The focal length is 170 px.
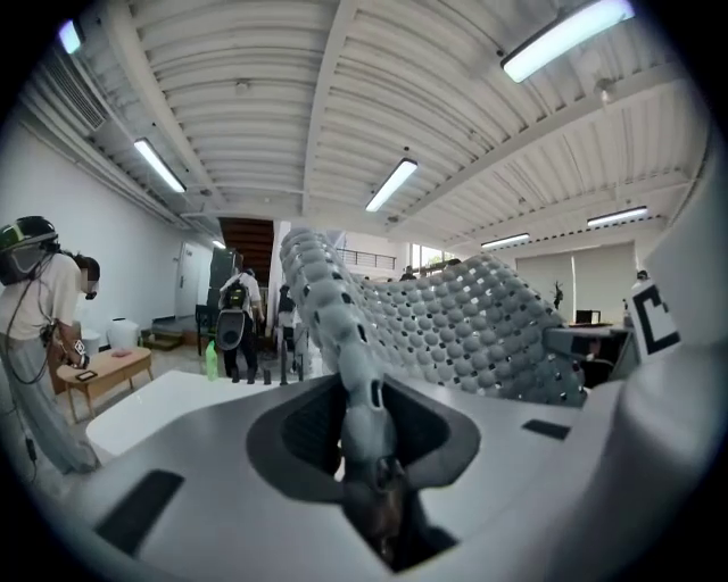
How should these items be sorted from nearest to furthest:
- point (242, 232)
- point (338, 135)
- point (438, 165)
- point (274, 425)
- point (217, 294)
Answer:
1. point (274, 425)
2. point (338, 135)
3. point (438, 165)
4. point (217, 294)
5. point (242, 232)

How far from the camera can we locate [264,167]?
6.387 ft

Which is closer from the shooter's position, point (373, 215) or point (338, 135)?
point (338, 135)

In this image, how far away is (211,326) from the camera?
8.222 ft

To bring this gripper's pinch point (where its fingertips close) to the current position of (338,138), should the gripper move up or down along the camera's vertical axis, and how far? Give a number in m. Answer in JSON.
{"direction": "up", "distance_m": 1.788}

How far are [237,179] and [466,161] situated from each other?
3.338 meters

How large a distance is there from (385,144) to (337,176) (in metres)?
0.898

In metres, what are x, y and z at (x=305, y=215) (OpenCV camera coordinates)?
(-1.127, -1.513, 3.172)

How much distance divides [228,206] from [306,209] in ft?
5.325

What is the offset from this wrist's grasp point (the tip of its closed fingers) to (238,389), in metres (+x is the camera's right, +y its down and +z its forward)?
(-0.703, 0.502, 0.654)

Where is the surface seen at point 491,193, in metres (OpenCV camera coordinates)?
(2.106, -1.580, 2.167)

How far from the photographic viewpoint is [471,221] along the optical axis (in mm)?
3193

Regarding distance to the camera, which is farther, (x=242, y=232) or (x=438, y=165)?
(x=242, y=232)

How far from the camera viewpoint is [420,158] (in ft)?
5.836

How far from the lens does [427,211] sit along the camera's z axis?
3102 millimetres

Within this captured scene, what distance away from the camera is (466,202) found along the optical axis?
2570mm

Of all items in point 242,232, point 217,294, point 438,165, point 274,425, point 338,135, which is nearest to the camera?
point 274,425

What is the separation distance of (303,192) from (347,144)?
1025mm

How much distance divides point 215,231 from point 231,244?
662mm

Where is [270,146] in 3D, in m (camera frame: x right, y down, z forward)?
(-1.120, -1.776, 1.573)

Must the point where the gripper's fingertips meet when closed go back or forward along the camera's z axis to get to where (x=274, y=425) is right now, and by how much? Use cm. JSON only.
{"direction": "back", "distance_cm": 4.3}

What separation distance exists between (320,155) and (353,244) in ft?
14.131

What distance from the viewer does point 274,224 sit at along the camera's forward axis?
11.084 ft

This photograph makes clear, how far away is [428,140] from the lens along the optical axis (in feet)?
4.841

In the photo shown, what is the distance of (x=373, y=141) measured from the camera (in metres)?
1.591

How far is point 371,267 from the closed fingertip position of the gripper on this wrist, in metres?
6.184

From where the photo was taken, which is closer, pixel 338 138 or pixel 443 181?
pixel 338 138
